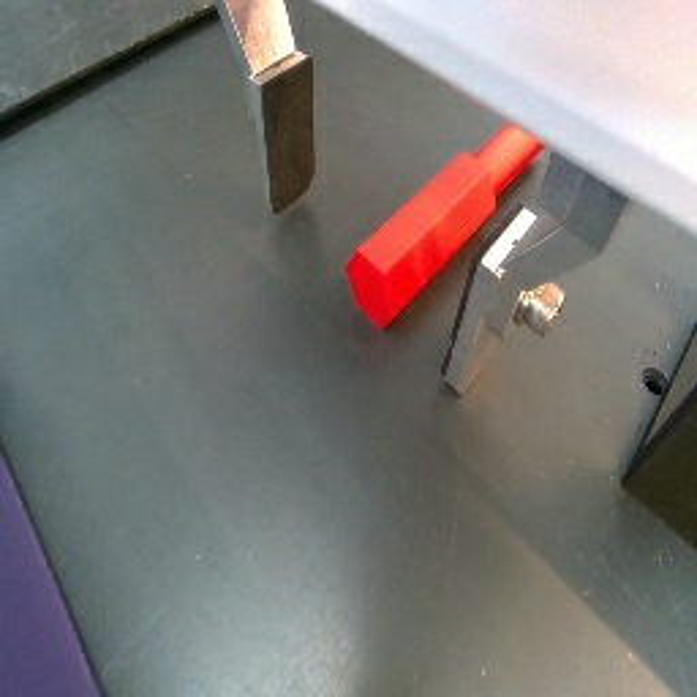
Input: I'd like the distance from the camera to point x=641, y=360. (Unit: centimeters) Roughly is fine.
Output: 13 cm.
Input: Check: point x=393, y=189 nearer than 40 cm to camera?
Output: Yes.
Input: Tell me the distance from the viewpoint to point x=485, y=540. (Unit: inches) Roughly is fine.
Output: 4 in.
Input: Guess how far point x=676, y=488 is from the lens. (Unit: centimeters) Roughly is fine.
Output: 10 cm.
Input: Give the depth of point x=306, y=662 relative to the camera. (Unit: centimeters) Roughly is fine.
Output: 10 cm.
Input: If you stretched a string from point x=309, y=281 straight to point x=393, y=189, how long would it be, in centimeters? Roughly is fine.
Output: 5 cm.
